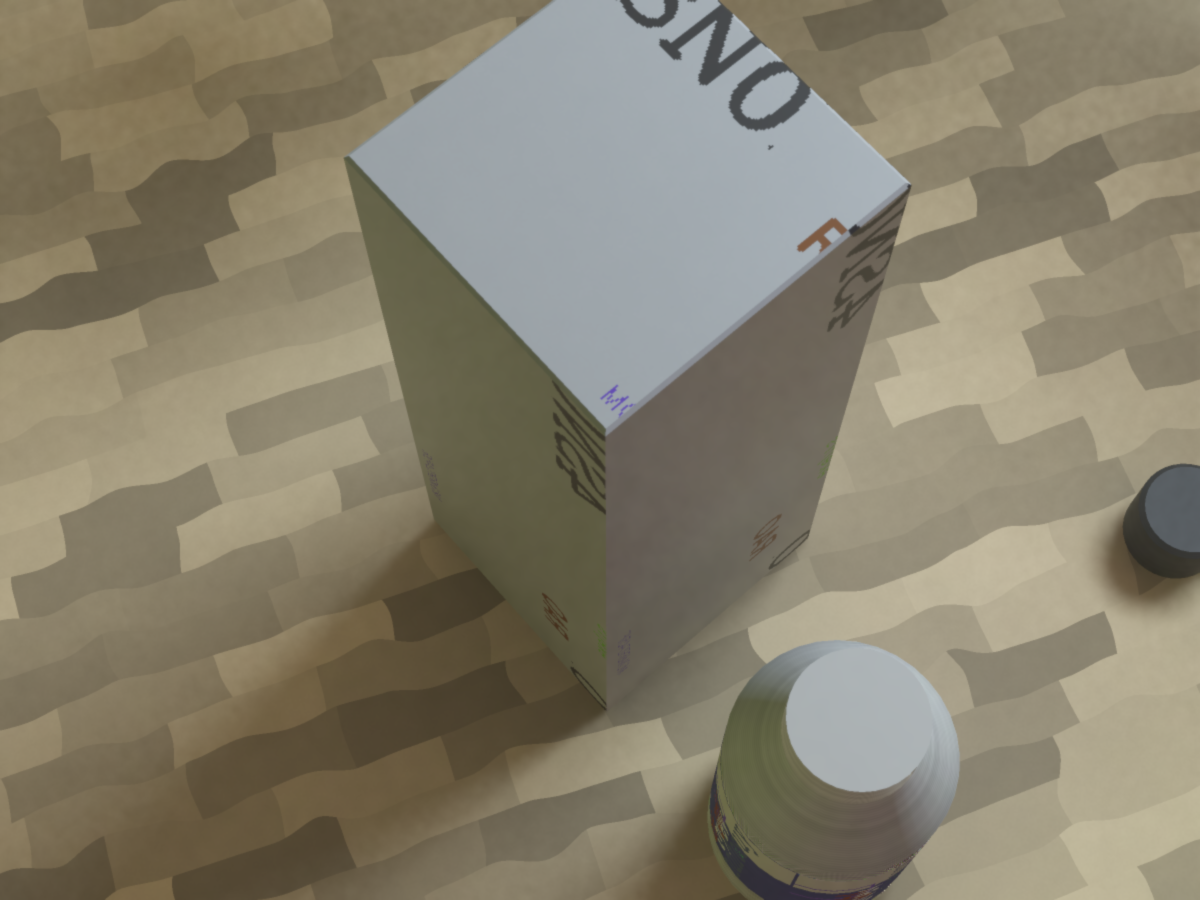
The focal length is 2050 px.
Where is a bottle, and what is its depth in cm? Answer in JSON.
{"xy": [830, 774], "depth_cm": 41.6}
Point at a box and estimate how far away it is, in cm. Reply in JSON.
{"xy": [625, 314], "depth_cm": 35.3}
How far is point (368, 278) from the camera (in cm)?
58.0
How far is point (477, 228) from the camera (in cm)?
35.9
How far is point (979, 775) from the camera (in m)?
0.53
